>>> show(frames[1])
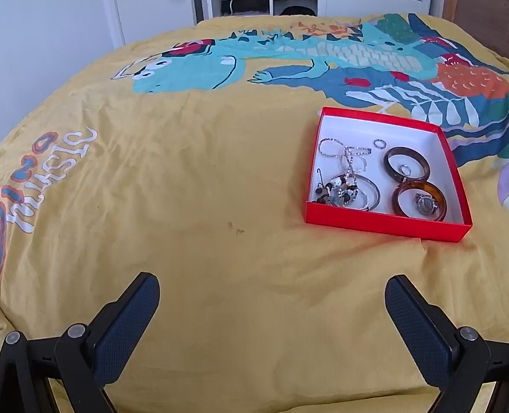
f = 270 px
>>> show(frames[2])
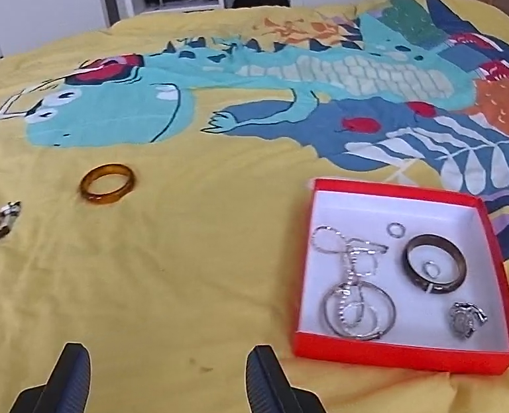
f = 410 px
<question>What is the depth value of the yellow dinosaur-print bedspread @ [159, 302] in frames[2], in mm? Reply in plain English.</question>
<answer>The depth is 371 mm.</answer>
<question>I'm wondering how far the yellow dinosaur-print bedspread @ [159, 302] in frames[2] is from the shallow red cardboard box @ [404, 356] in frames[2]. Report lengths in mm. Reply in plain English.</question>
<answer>Roughly 227 mm in a straight line.</answer>
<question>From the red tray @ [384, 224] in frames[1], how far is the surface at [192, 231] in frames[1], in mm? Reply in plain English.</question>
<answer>About 217 mm apart.</answer>
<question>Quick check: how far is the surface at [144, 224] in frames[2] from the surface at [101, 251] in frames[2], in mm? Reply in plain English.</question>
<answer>I get 61 mm.</answer>
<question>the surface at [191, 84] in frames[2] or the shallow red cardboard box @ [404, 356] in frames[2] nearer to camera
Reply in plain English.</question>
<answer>The shallow red cardboard box @ [404, 356] in frames[2], it seems.</answer>
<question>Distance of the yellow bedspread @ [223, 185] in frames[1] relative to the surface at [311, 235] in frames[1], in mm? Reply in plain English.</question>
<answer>They're about 135 mm apart.</answer>
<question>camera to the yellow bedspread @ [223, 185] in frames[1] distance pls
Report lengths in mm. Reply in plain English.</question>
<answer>It's roughly 349 mm from the lens.</answer>
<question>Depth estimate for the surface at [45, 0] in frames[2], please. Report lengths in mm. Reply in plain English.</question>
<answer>The depth is 1852 mm.</answer>
